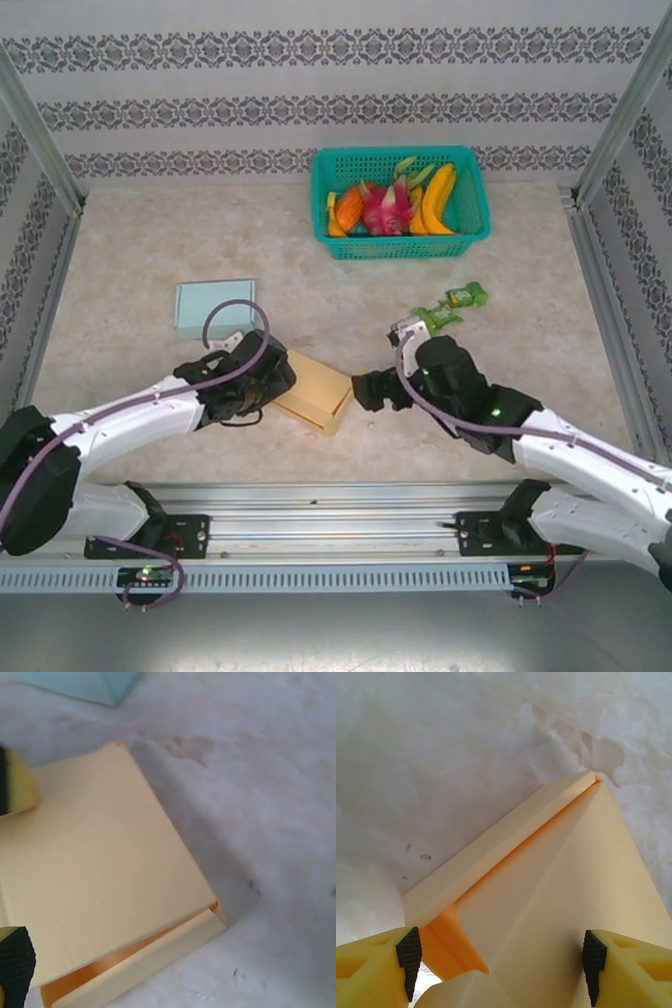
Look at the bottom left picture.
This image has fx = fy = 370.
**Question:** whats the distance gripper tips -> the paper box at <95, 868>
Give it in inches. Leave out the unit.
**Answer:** 4.9

